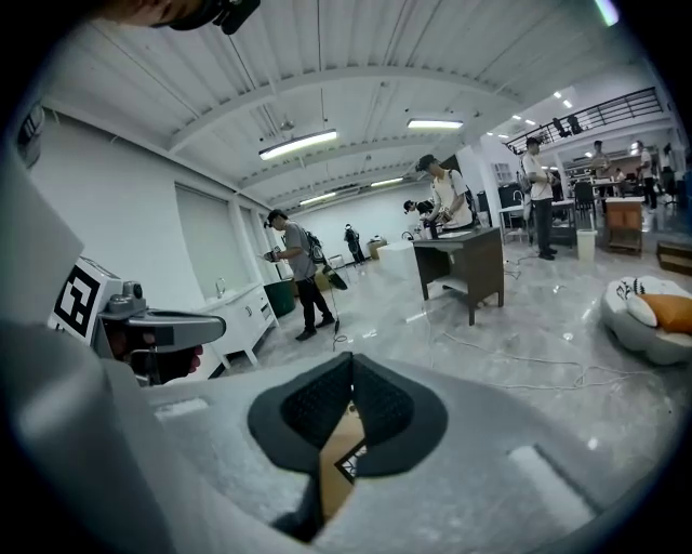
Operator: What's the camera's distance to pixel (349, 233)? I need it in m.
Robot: 5.10
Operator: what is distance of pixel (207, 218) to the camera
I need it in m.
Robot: 2.22
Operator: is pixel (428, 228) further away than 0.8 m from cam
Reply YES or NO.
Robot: YES
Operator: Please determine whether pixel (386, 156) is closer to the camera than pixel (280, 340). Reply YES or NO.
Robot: NO
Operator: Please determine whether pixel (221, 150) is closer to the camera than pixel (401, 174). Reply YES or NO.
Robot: YES
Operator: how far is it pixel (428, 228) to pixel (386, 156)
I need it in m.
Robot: 3.58
